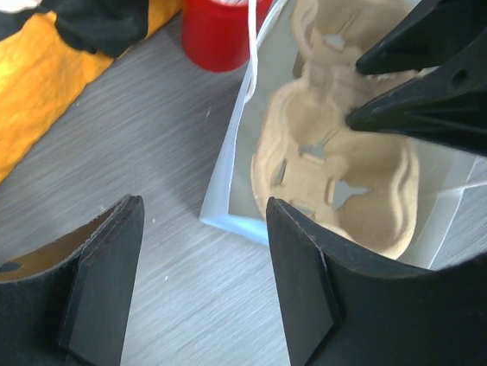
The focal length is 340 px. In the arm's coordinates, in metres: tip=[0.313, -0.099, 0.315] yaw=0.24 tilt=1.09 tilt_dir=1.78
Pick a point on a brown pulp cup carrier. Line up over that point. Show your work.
Brown pulp cup carrier: at (311, 160)
Going straight down, the gripper lands at: (193, 222)
Offset right in the picture ≈ 0.079 m
Offset up in the picture ≈ 0.035 m
Picture right, in the arm's axes = (cos(yaw), sin(yaw)) = (cos(0.24), sin(0.24)) = (0.971, 0.238)
Picture up, in the arm's axes = (-sin(yaw), cos(yaw)) = (-0.238, 0.971)
Move = offset right × picture right + offset up × picture up = 0.079 × (0.971, 0.238) + 0.035 × (-0.238, 0.971) = (0.068, 0.053) m
Goal = tip + move = (0.313, -0.099) + (0.068, 0.053) = (0.381, -0.046) m
Length of the move = √(0.068² + 0.053²) = 0.086 m
Lined up before the move (within 0.02 m)? 0.086 ≥ 0.02, so no
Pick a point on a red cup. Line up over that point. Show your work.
Red cup: at (215, 30)
Going straight down, the gripper lands at: (193, 222)
Offset right in the picture ≈ 0.022 m
Offset up in the picture ≈ 0.210 m
Picture right, in the arm's axes = (cos(yaw), sin(yaw)) = (cos(0.24), sin(0.24)) = (0.971, 0.238)
Picture up, in the arm's axes = (-sin(yaw), cos(yaw)) = (-0.238, 0.971)
Move = offset right × picture right + offset up × picture up = 0.022 × (0.971, 0.238) + 0.210 × (-0.238, 0.971) = (-0.029, 0.209) m
Goal = tip + move = (0.313, -0.099) + (-0.029, 0.209) = (0.284, 0.110) m
Length of the move = √((-0.029)² + 0.209²) = 0.211 m
Lined up before the move (within 0.02 m)? 0.211 ≥ 0.02, so no
